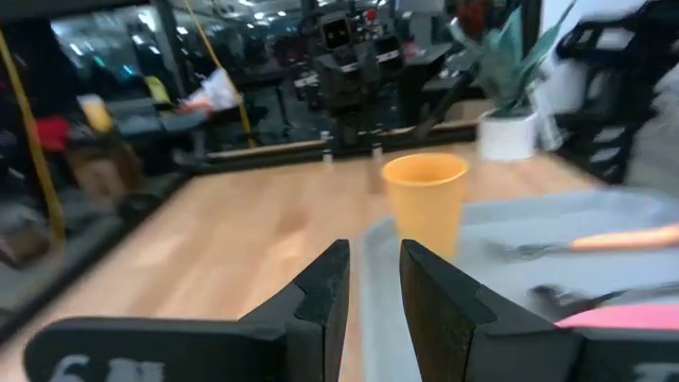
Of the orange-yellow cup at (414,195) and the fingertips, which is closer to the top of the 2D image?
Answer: the orange-yellow cup at (414,195)
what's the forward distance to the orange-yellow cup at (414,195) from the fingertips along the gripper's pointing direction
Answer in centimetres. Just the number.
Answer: 21.6
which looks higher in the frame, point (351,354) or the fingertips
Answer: the fingertips
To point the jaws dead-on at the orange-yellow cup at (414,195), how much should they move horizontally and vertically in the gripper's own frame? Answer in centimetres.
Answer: 5.8 to the right, 5.9 down
